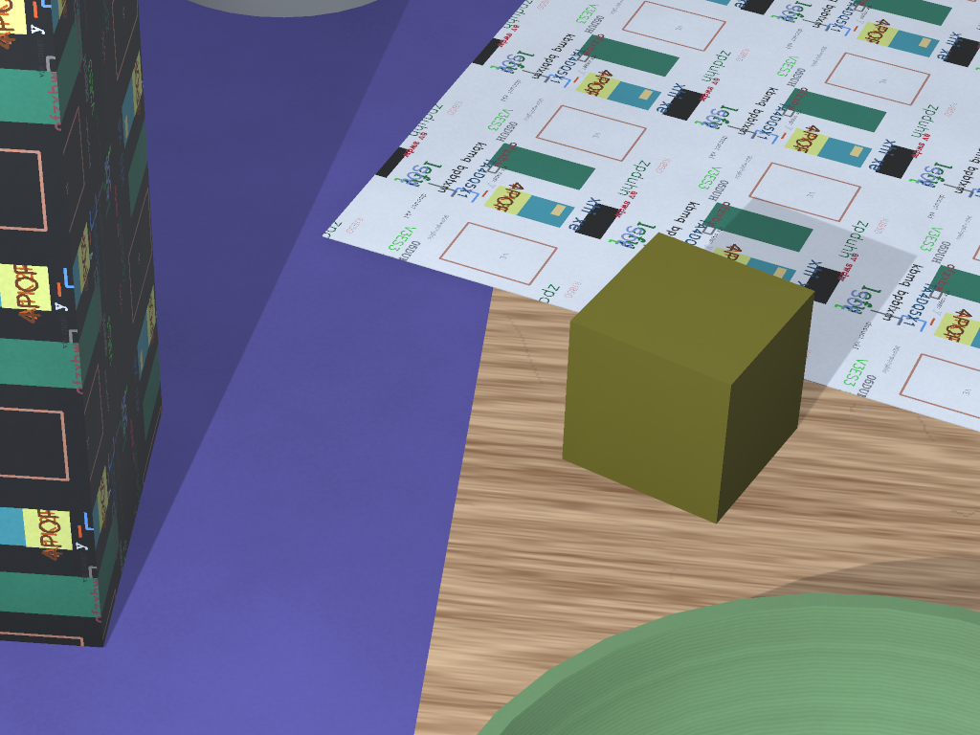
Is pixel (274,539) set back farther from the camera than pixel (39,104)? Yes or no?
yes
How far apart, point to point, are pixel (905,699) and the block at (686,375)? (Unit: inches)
3
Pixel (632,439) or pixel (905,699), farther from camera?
pixel (632,439)
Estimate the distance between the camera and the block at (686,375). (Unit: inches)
20
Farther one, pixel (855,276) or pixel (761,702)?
pixel (855,276)
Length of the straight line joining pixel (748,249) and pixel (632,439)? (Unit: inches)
3
